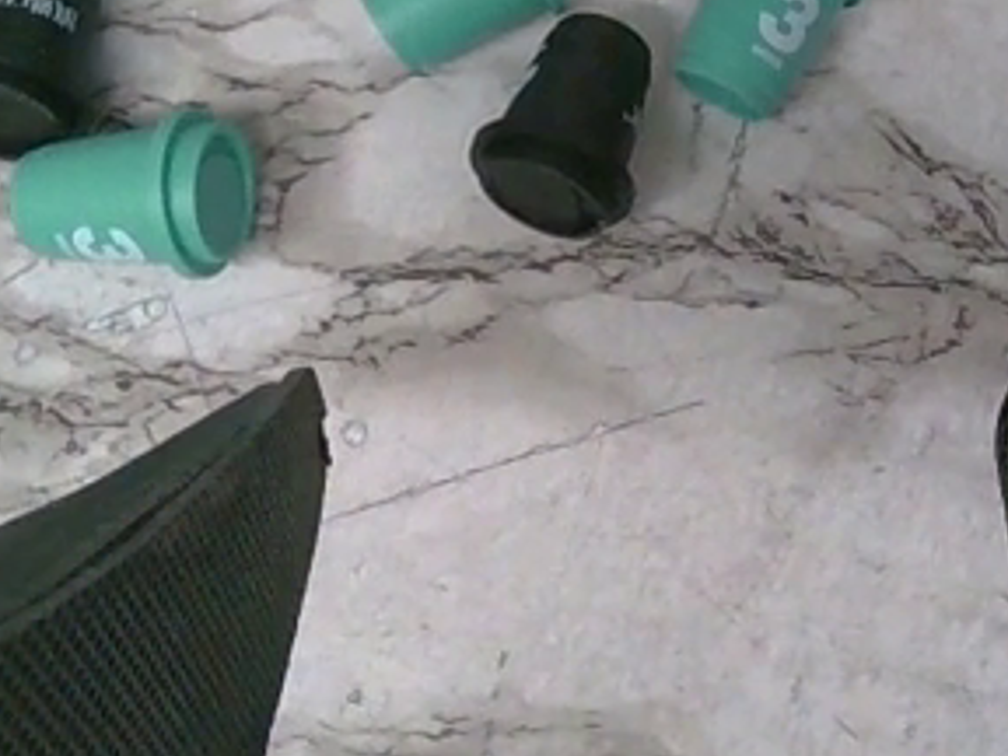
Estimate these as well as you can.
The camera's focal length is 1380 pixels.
How much length does the black coffee capsule at (554,155) have (centimetres)? ~4.8 cm
Estimate the black coffee capsule at (554,155)'s real width, not how big it looks in the image. [centimetres] ~2.7 cm
Where along the depth axis is the black coffee capsule at (554,155), counting from the camera (centimetres)? ~28.3 cm
